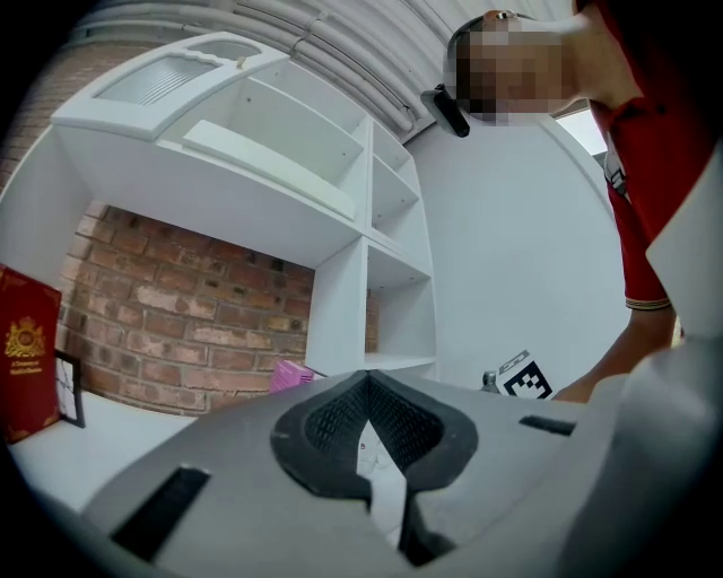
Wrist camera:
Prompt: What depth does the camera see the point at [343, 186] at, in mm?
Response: 457mm

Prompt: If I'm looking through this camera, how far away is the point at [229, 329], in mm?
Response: 385mm

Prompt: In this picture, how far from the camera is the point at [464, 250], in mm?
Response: 776mm

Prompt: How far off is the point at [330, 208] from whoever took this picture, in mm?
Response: 293mm

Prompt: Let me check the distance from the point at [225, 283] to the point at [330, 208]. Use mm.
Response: 362mm

